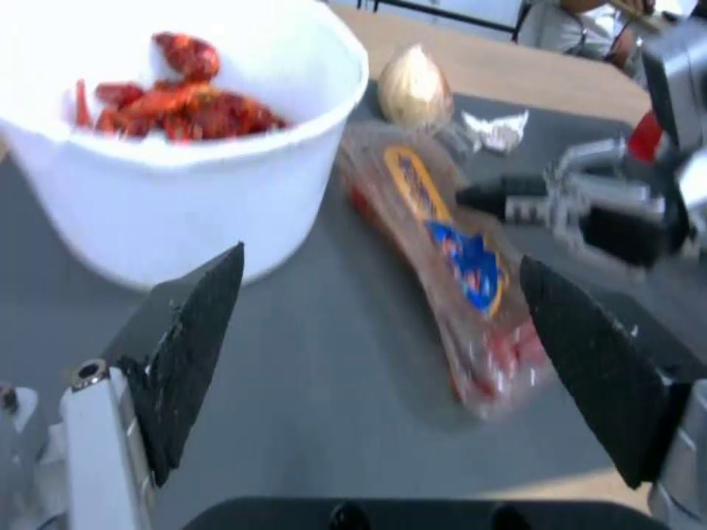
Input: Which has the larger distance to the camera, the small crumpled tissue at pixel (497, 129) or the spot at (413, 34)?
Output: It would be the spot at (413, 34).
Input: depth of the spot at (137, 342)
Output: About 3.2 in from the camera.
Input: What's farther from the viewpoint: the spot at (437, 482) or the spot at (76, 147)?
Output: I think the spot at (437, 482).
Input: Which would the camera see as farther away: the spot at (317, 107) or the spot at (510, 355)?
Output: The spot at (317, 107), it's more distant.
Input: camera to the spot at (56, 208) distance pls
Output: Estimated at 7.0 in.
